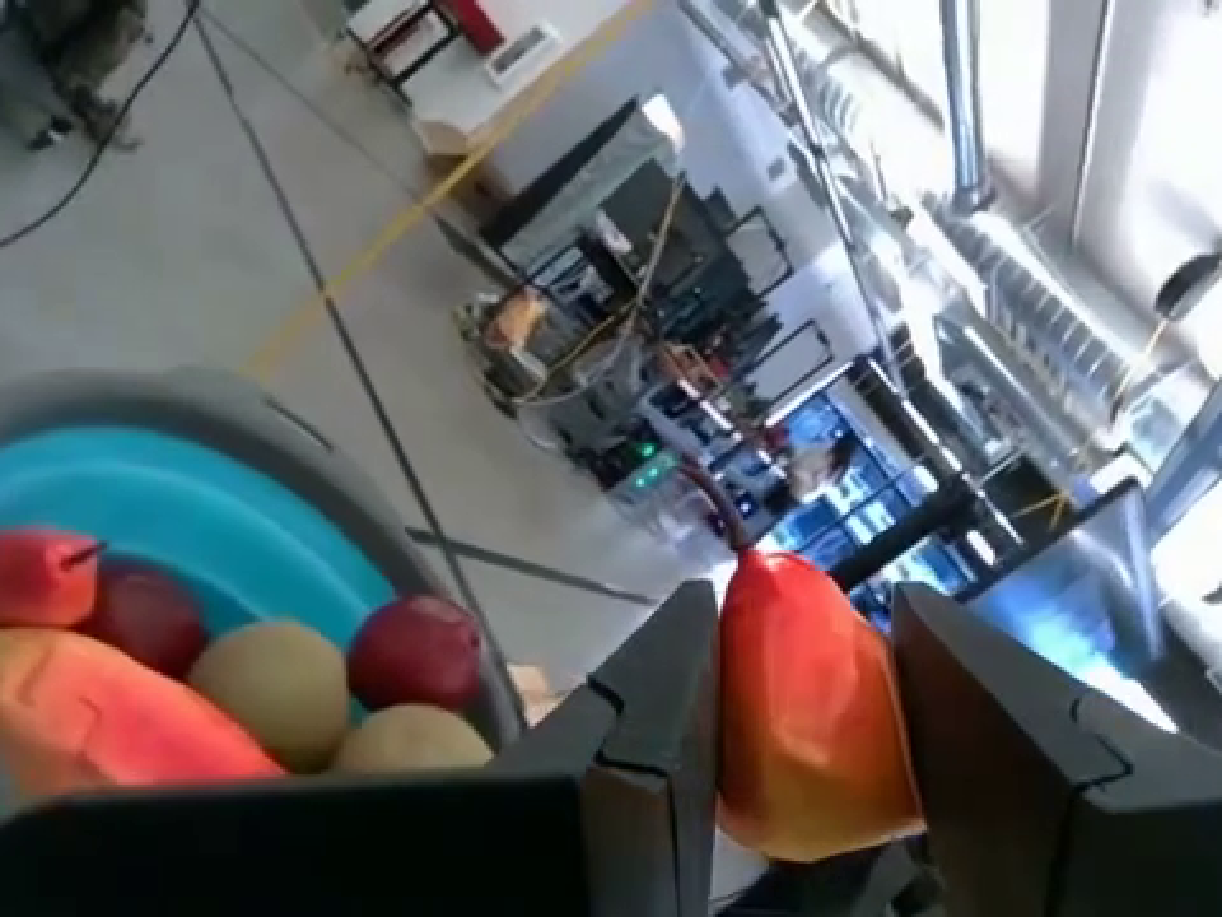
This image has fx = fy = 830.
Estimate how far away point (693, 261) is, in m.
4.991
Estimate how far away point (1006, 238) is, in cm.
450.1
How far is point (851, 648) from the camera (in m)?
0.095
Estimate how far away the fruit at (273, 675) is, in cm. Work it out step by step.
Actual size ≈ 4.8 cm
Edge pixels: (228, 635), (343, 736)
Apparent size = √((343 − 228)² + (736 − 635)²) = 153 px
Distance from the camera = focal length × actual size / apparent size = 830 × 4.8 / 153 = 26.0 cm
